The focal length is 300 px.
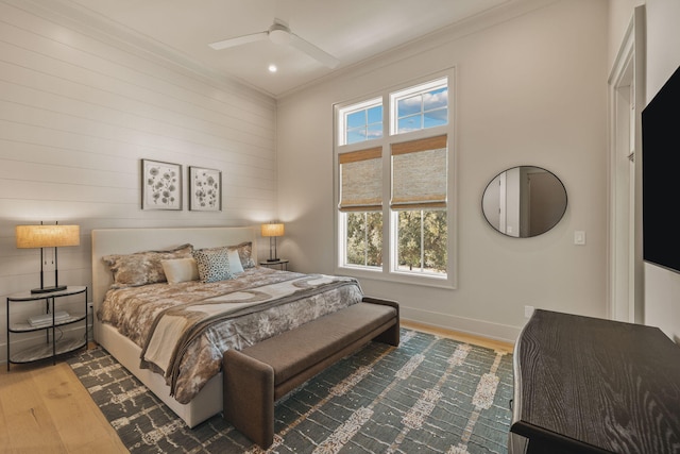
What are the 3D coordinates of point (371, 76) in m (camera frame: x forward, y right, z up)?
(4.15, 0.43, 2.06)

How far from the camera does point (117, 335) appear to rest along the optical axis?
2.76 m

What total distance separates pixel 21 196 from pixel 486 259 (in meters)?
4.69

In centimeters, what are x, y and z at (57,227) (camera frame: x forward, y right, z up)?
(278, -258, 0)

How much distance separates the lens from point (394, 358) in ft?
9.38

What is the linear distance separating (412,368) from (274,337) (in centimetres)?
125

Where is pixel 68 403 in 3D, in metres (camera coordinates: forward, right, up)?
(2.17, -1.94, -1.26)

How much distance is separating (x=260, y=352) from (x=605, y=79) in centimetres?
367

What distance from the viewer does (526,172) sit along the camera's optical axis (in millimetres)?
3080

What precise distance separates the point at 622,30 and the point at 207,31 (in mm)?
3862

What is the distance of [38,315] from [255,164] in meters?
3.19

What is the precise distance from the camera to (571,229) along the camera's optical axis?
2879 millimetres

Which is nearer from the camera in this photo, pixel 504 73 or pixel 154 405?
pixel 154 405

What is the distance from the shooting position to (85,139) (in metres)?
3.27

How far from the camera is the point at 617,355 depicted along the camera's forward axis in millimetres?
1195

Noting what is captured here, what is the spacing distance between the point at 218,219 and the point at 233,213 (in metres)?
0.27

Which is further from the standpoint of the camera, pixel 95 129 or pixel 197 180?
pixel 197 180

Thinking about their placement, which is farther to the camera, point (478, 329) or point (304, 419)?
point (478, 329)

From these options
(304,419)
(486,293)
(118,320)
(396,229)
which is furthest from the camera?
(396,229)

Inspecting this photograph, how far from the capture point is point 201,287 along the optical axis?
3.12 m

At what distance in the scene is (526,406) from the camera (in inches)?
34.3

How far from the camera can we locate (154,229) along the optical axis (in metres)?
3.77

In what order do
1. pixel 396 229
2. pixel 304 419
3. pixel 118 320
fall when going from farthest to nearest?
1. pixel 396 229
2. pixel 118 320
3. pixel 304 419
